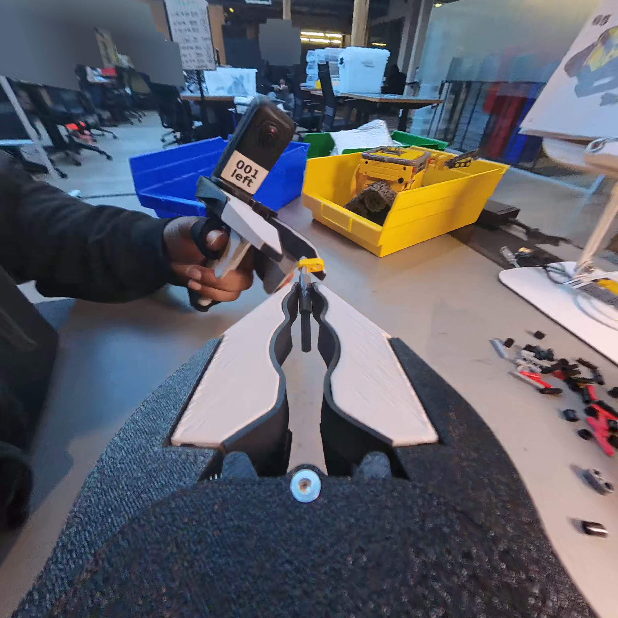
How distant is pixel (104, 288) from pixel (101, 129) (cm)?
Answer:
548.5
Is pixel (46, 352) further back in the scene than pixel (367, 281)?
Answer:
Nope
whether pixel (104, 288) is farther from the viewer than pixel (604, 471)
Answer:
Yep
From where this photo was taken, how far away is pixel (101, 129) (cm)?
Answer:
410.7
What's the depth to pixel (401, 102) (cm)?
Answer:
282.1
How far from pixel (577, 228) is pixel (604, 471) (cm)?
Answer:
294.8
